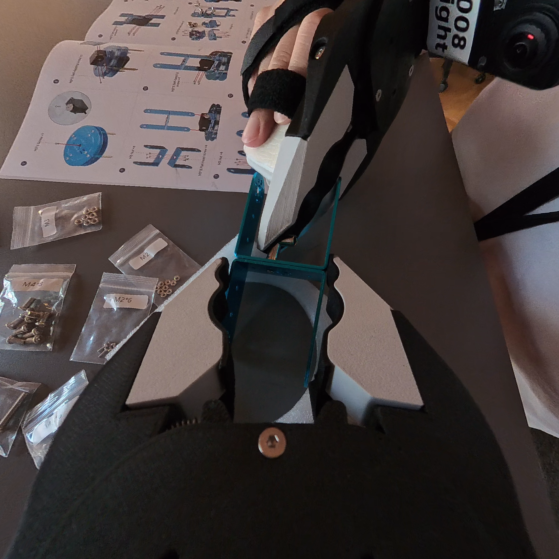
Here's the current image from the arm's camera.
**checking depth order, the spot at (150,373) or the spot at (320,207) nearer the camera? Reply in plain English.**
In the comparison between the spot at (150,373) and the spot at (320,207), the closer to the camera is the spot at (150,373).

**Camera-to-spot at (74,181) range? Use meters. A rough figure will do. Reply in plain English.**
The distance between the lens and the spot at (74,181) is 0.21 meters.

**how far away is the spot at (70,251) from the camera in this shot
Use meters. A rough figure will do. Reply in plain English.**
Measured from the camera, the spot at (70,251) is 0.18 meters away.

